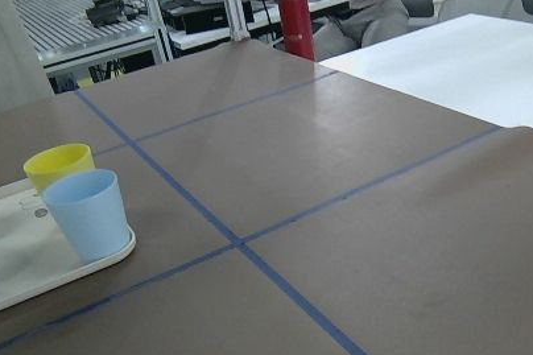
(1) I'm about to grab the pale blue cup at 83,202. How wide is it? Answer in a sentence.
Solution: Edge to edge, the pale blue cup at 83,202 spans 0.068 m.
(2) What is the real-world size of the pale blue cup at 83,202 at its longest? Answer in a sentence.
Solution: Measured along its longest side, the pale blue cup at 83,202 is about 0.098 m.
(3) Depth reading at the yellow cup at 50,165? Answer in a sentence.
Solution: The camera sees the yellow cup at 50,165 at a depth of 0.741 m.
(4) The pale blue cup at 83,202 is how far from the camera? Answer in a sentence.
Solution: The range from the camera to the pale blue cup at 83,202 is 0.613 m.
